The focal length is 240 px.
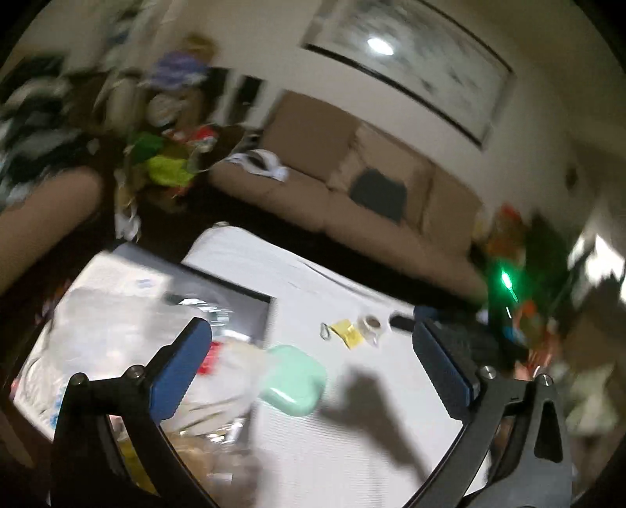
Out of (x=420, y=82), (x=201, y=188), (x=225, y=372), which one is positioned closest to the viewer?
(x=225, y=372)

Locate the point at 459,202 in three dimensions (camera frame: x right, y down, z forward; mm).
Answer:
(1161, -386, 1594)

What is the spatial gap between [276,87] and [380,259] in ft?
4.77

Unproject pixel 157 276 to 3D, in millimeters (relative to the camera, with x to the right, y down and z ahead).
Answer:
(-198, 31, 268)

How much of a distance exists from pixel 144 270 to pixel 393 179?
5.034 ft

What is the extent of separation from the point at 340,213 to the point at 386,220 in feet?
1.36

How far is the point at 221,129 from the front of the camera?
105.0 centimetres

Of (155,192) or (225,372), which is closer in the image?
(225,372)

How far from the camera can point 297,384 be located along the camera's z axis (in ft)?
1.22

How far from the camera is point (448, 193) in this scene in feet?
5.19

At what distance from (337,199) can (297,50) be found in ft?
4.09

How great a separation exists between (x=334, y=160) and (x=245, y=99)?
80.7cm

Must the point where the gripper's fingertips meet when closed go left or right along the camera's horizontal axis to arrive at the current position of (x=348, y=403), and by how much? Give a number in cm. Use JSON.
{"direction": "right", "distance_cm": 6.9}

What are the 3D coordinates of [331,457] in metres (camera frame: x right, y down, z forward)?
(0.033, 0.319, 0.274)

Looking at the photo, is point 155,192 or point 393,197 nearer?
point 155,192

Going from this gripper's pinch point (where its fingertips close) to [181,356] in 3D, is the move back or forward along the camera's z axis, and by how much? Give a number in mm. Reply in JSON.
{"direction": "back", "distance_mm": 50}

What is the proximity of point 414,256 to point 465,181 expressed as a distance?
1166mm

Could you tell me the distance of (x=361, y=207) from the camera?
144.3cm

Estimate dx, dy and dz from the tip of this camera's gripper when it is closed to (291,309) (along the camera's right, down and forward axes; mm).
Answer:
(-40, 90, 387)

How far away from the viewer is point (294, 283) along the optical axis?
594 mm

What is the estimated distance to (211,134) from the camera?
45.50 inches

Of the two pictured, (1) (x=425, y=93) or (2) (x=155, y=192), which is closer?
(2) (x=155, y=192)

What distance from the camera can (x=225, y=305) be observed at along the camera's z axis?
317 mm

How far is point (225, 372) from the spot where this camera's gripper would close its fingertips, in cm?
16.9

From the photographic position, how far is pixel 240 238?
64.6 cm

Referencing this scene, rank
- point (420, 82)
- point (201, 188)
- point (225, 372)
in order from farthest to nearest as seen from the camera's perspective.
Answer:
point (420, 82) → point (201, 188) → point (225, 372)

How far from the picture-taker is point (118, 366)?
0.537ft
